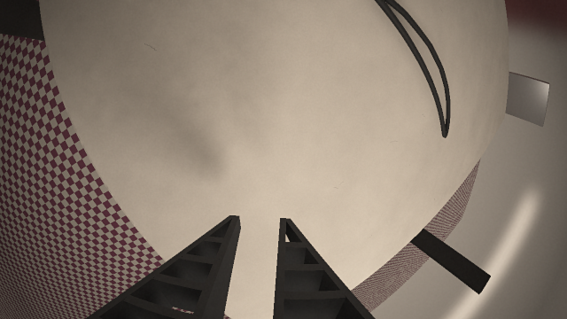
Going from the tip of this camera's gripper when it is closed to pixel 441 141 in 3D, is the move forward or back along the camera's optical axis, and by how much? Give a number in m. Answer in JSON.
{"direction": "forward", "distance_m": 0.090}

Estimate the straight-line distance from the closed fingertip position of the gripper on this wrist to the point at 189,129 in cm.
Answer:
4.6

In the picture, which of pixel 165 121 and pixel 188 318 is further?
pixel 165 121

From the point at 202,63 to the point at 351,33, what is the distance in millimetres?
73

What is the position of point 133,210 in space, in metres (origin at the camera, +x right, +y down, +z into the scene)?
(-0.065, 0.022, 0.077)

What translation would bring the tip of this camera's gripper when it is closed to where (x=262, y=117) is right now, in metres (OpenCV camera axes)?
(0.001, -0.043, 0.005)

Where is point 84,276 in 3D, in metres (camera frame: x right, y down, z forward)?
(-1.222, 0.716, 0.787)

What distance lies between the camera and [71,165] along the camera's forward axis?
2.088 feet

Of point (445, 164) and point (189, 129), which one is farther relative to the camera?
point (445, 164)

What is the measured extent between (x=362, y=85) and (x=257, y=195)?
79 mm

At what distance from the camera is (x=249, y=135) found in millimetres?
89

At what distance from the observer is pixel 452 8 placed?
0.123 m

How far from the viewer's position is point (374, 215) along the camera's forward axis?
0.157m

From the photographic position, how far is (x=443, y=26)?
12.3 cm

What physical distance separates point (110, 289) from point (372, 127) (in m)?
1.637

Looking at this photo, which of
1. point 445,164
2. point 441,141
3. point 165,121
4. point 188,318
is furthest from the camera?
point 445,164

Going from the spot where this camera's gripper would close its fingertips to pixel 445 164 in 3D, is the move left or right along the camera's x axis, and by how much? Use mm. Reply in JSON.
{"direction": "right", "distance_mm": 193}

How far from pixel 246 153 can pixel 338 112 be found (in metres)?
0.050

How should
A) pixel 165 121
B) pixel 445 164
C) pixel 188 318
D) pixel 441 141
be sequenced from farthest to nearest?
1. pixel 445 164
2. pixel 441 141
3. pixel 165 121
4. pixel 188 318

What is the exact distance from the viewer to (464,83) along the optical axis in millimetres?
169

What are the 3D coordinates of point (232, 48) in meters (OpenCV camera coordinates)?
(-0.019, -0.042, 0.073)

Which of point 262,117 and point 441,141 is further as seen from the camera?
point 441,141

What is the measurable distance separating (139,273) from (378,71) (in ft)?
4.723

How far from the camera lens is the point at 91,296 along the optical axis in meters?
0.837

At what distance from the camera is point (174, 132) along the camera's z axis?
0.246 ft

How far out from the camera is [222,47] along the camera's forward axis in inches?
2.82

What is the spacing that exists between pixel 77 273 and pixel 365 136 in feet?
5.316
